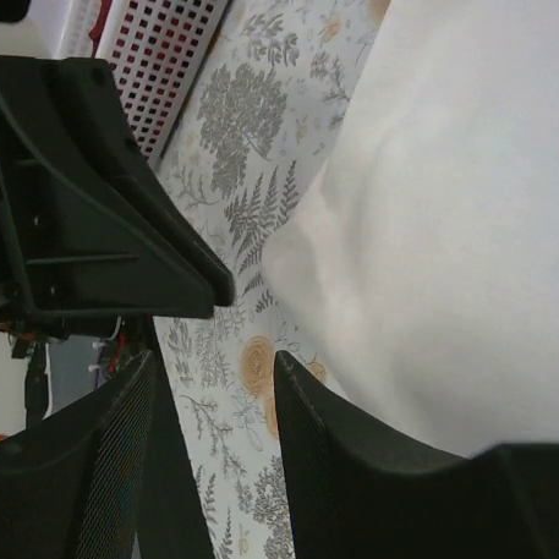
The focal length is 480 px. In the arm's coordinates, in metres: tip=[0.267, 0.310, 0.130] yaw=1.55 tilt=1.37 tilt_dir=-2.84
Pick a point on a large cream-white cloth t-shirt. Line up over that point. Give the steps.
Large cream-white cloth t-shirt: pixel (439, 262)
Where the gripper would land: (390, 382)
Offset right in the picture: about 0.025 m
Offset up in the picture: about 0.044 m
Picture right, in the arm's axes = (cos(yaw), sin(yaw)) = (cos(1.55), sin(1.55)) = (0.021, 1.000)
Picture up, in the arm's axes = (-sin(yaw), cos(yaw)) = (-1.000, 0.021)
Move = offset right * picture right + offset up * picture up = 0.025 * (0.021, 1.000) + 0.044 * (-1.000, 0.021) = (-0.043, 0.026) m
Goal = tip + move = (0.267, 0.310) + (-0.043, 0.026) = (0.224, 0.336) m
Distance to move = sqrt((-0.043)^2 + 0.026^2) = 0.050 m
Lined up before the move (within 0.02 m)? 0.050 >= 0.02, so no
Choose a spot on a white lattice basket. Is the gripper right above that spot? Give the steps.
White lattice basket: pixel (153, 42)
Where the gripper would land: (390, 382)
Offset right in the picture: about -0.186 m
Offset up in the picture: about 0.319 m
Picture right, in the arm's axes = (cos(yaw), sin(yaw)) = (cos(1.55), sin(1.55)) = (0.021, 1.000)
Picture up, in the arm's axes = (-sin(yaw), cos(yaw)) = (-1.000, 0.021)
Move = offset right * picture right + offset up * picture up = -0.186 * (0.021, 1.000) + 0.319 * (-1.000, 0.021) = (-0.323, -0.179) m
Goal = tip + move = (0.267, 0.310) + (-0.323, -0.179) = (-0.056, 0.131) m
Distance to move = sqrt((-0.323)^2 + (-0.179)^2) = 0.369 m
Lined up (within 0.02 m)? 0.369 >= 0.02, so no
